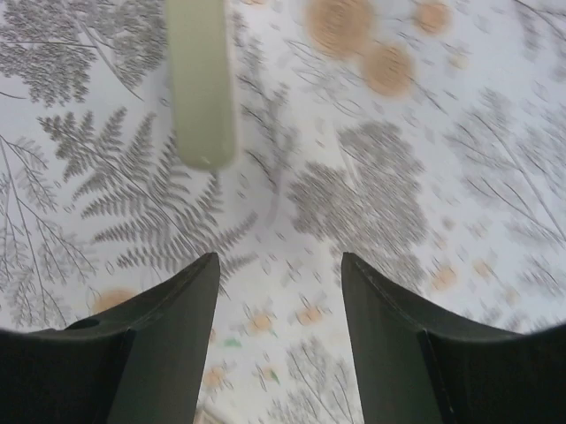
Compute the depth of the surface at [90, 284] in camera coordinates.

I'd estimate 0.235 m.

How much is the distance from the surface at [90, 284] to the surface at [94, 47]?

It's about 0.152 m.

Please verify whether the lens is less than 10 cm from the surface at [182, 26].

No

